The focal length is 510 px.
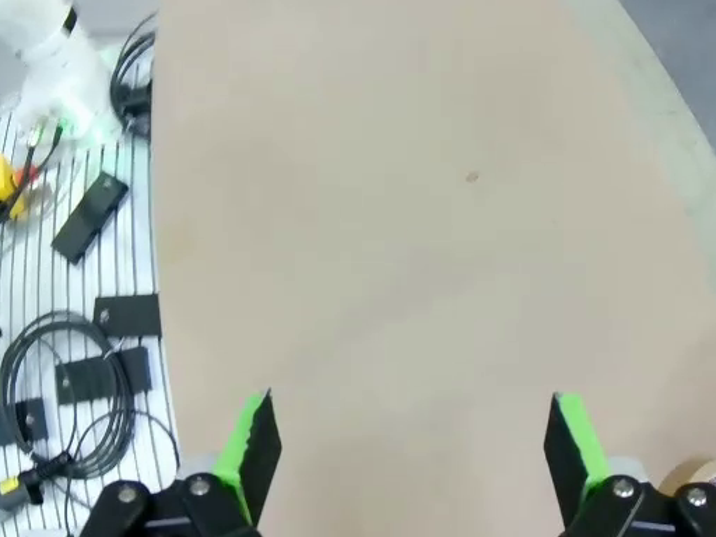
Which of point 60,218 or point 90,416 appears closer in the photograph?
point 90,416

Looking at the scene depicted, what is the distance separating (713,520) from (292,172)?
500mm

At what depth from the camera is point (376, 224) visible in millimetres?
502

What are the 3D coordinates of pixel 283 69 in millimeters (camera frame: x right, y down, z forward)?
(-92, -242, 582)

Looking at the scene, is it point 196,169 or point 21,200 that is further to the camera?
point 21,200

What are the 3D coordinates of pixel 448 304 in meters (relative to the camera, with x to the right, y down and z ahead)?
(0.084, 0.033, 0.468)

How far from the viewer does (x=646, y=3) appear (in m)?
1.69

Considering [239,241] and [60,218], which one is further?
[60,218]

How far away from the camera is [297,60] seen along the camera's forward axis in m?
0.58

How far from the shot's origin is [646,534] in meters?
0.09

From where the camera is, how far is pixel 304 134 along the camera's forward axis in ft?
1.79

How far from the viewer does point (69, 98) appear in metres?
0.67

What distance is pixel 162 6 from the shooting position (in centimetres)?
65.3

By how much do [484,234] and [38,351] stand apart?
613mm

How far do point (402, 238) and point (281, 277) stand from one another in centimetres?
12.3

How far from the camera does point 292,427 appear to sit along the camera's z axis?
1.452 ft

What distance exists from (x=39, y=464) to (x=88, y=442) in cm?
8.1

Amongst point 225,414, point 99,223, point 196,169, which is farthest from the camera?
point 99,223

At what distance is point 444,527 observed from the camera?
401 mm

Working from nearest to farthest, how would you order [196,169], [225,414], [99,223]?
[225,414]
[196,169]
[99,223]

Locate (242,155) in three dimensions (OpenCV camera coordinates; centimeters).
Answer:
(-12.8, -12.4, 54.3)

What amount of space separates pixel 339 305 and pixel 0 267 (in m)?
0.60

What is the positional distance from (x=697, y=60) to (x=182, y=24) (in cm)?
190.0
